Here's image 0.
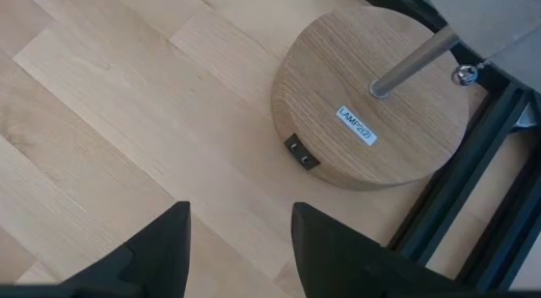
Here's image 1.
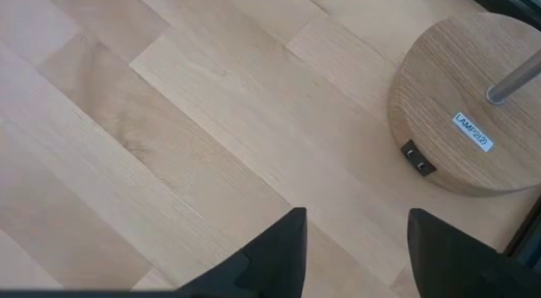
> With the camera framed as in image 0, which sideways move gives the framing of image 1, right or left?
left
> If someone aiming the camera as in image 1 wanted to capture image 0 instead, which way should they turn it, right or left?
right
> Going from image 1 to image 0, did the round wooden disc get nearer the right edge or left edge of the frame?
left edge
